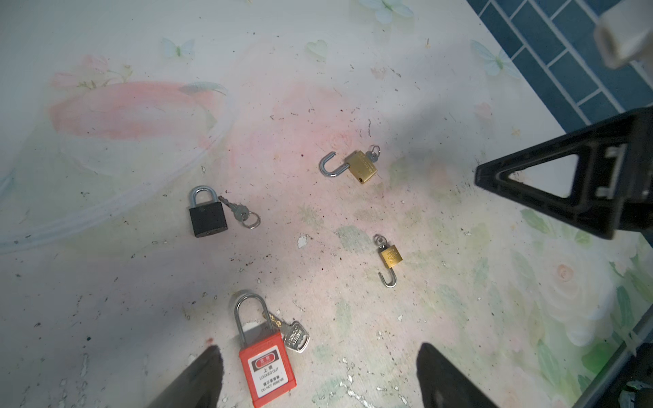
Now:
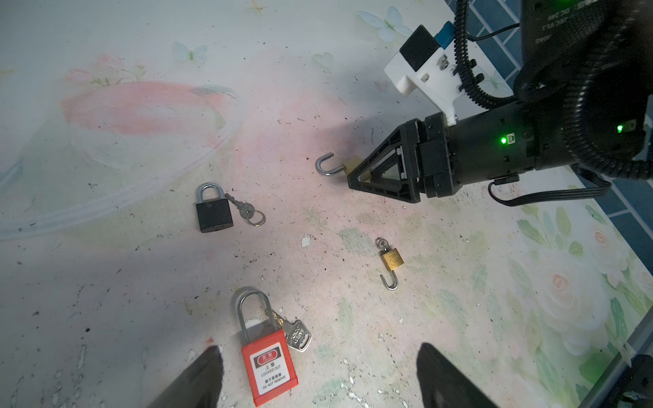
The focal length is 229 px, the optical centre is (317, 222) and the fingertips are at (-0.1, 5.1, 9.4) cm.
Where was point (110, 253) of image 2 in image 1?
[106, 262]
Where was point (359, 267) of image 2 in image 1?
[357, 265]
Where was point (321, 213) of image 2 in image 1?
[317, 211]
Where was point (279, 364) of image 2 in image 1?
[277, 366]
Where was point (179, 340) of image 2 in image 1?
[178, 345]
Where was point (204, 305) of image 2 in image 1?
[201, 310]
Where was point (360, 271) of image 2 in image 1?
[358, 270]
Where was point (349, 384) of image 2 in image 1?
[348, 382]
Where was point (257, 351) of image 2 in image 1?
[255, 355]
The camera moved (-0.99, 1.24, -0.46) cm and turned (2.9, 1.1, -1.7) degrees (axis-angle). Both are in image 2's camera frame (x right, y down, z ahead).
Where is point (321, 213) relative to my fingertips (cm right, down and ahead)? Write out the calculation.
Same point in image 1: (317, 211)
Lens distortion: small
Without the rotation = (317, 211) rotated by (-2.9, -1.1, 1.7) degrees = (313, 223)
Parallax in y = 223 - 213 = 10 px
Pixels from centre = 223 - 222 = 1 px
Depth = (focal length * move down - pixels from centre * move ahead) / parallax = (229 * 1.24 - 1 * (-0.46)) / 10 = (283.96 - (-0.46)) / 10 = 284.42 / 10 = 28.4 cm
Right of the camera = (x - centre x) * depth / focal length = (321 - 317) * 28.4 / 229 = 0.5 cm
Down from the camera = (y - centre y) * depth / focal length = (213 - 222) * 28.4 / 229 = -1.1 cm
From the fingertips = (right, down, depth) - fingertips = (0.5, -1.1, 28.4) - (-0.1, 5.1, 9.4) = (0.6, -6.2, 19.0) cm
Between the fingers? no
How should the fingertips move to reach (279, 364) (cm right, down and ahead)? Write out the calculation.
Same point in image 1: (277, 366)
Lens distortion: small
Without the rotation = (277, 366) rotated by (-2.9, -1.1, 1.7) degrees = (266, 382)
Parallax in y = 382 - 364 = 18 px
Pixels from centre = 382 - 222 = 160 px
Depth = (focal length * move down - pixels from centre * move ahead) / parallax = (229 * 1.24 - 160 * (-0.46)) / 18 = (283.96 - (-73.6)) / 18 = 357.56 / 18 = 19.9 cm
Right of the camera ≈ -3.3 cm
Down from the camera ≈ 11.4 cm
From the fingertips = (right, down, depth) - fingertips = (-3.3, 11.4, 19.9) - (-0.1, 5.1, 9.4) = (-3.2, 6.3, 10.5) cm
Between the fingers? no
